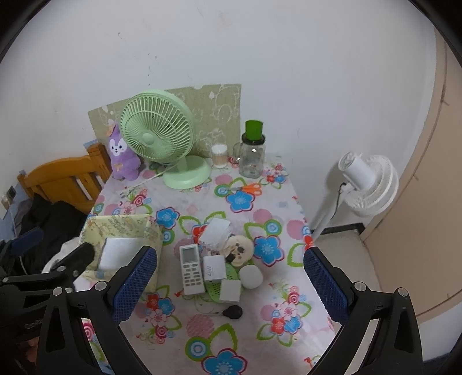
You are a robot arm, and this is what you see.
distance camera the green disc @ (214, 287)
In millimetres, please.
~343 millimetres

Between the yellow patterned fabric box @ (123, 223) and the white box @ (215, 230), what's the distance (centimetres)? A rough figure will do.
~23 centimetres

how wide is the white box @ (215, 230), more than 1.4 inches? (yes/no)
yes

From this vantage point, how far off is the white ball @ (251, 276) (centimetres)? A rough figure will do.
~35 centimetres

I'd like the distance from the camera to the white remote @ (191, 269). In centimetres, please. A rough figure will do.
~36 centimetres

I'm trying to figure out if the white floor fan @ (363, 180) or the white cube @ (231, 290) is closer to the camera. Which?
the white cube

